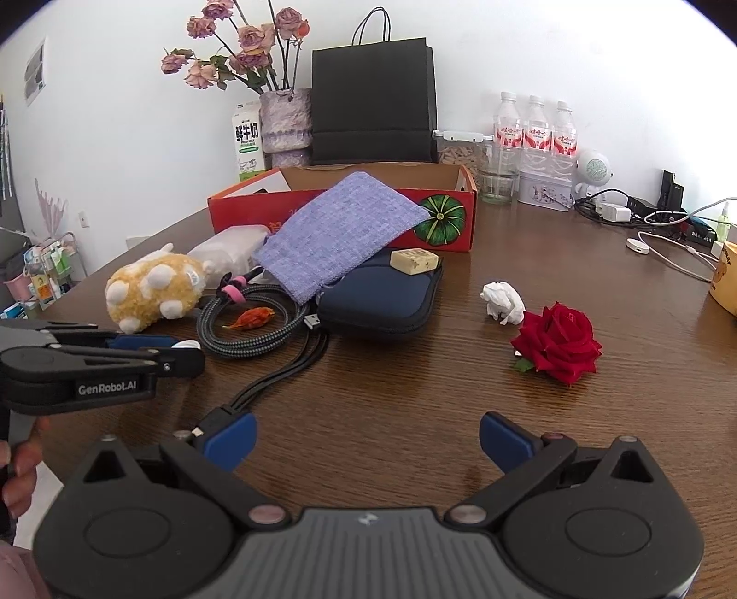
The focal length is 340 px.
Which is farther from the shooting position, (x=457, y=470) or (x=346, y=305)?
(x=346, y=305)

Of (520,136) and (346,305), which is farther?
(520,136)

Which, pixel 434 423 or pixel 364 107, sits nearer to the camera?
pixel 434 423

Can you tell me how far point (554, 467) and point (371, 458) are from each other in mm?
112

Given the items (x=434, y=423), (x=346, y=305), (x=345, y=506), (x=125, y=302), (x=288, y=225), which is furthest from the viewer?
(x=288, y=225)

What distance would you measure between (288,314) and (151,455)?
202 mm

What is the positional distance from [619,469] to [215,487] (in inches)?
3.95

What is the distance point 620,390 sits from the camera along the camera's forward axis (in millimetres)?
188

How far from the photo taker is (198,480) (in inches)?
2.46

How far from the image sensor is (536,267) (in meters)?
0.347

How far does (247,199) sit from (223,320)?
18.1cm

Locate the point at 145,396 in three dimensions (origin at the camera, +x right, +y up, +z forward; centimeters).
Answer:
(-11.6, -3.3, 14.7)

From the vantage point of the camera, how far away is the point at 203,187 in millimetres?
933

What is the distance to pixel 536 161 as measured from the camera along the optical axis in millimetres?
599

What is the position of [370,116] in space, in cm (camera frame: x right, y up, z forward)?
(-0.1, 44.2, 60.3)

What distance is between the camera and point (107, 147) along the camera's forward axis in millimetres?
927

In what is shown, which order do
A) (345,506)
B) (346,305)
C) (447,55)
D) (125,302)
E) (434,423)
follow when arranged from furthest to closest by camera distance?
(447,55) → (125,302) → (346,305) → (434,423) → (345,506)

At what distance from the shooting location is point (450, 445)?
17.0 centimetres

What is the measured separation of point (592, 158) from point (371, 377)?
691 millimetres

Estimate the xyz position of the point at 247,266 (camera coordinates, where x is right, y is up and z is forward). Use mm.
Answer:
(-125, 67, 327)

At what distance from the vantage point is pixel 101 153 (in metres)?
0.949

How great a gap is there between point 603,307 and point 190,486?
344mm

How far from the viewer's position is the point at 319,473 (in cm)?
16.0
